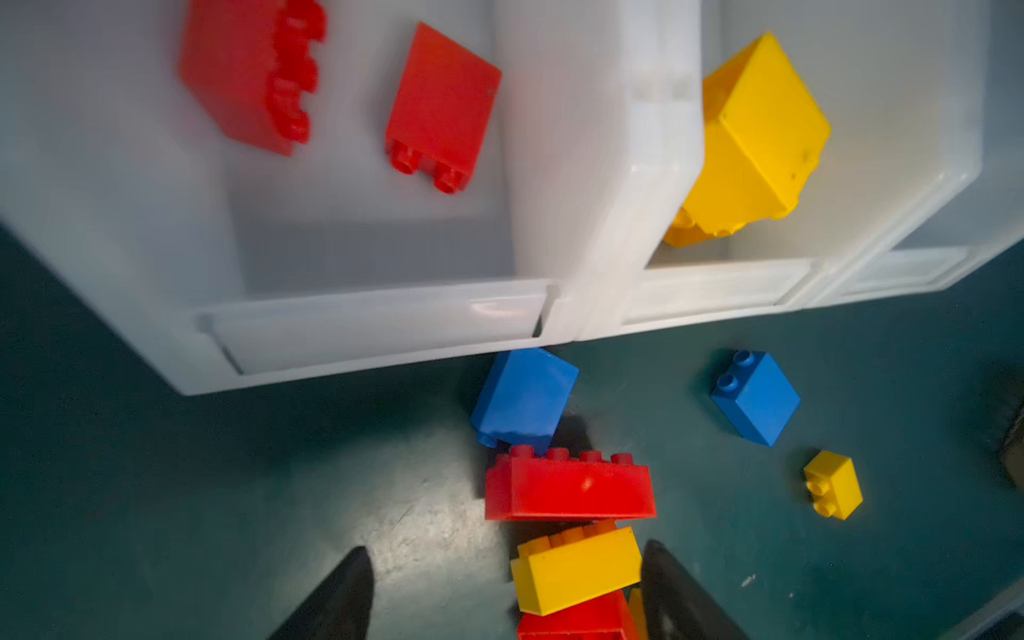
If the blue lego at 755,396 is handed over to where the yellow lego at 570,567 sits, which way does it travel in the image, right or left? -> Left
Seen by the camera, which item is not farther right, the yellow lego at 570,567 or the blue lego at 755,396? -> The yellow lego
